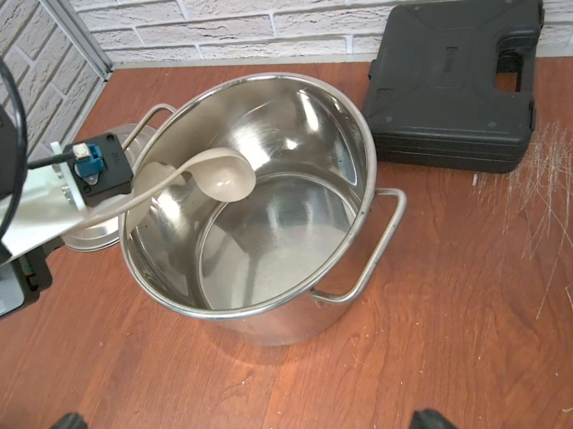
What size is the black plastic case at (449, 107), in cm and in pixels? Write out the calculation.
True size: about 23.2 cm
Opposite edges: (445, 167), (457, 1)
Size in pixels = sqrt((457 - 445)^2 + (167 - 1)^2) = 166 px
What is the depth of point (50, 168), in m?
0.204
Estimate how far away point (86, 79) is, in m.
0.826
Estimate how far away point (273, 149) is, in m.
0.462
